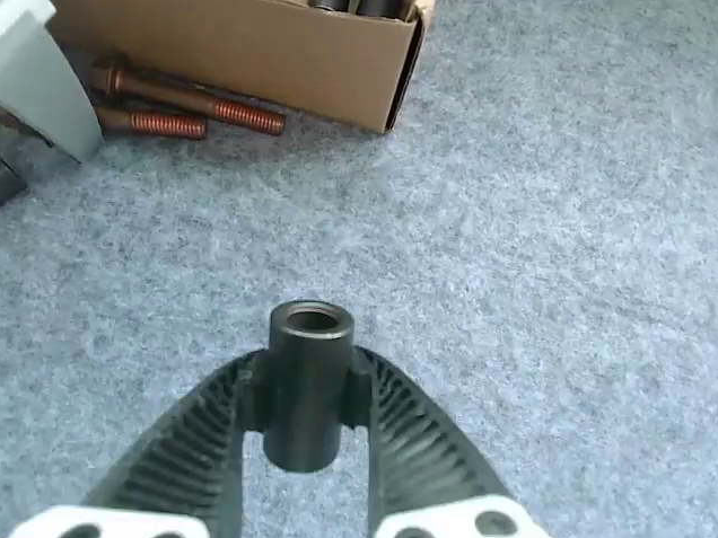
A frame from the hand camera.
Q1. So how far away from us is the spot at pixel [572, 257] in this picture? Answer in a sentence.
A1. Along the camera's viewing axis, the spot at pixel [572, 257] is 0.206m out.

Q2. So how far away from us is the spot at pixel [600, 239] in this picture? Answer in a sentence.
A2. Along the camera's viewing axis, the spot at pixel [600, 239] is 0.210m out.

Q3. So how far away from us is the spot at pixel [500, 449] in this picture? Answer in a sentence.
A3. Along the camera's viewing axis, the spot at pixel [500, 449] is 0.181m out.

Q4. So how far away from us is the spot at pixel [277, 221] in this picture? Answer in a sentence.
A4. Along the camera's viewing axis, the spot at pixel [277, 221] is 0.195m out.

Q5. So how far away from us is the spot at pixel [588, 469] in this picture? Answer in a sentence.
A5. Along the camera's viewing axis, the spot at pixel [588, 469] is 0.183m out.

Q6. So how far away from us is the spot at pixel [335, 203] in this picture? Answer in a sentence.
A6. Along the camera's viewing axis, the spot at pixel [335, 203] is 0.201m out.

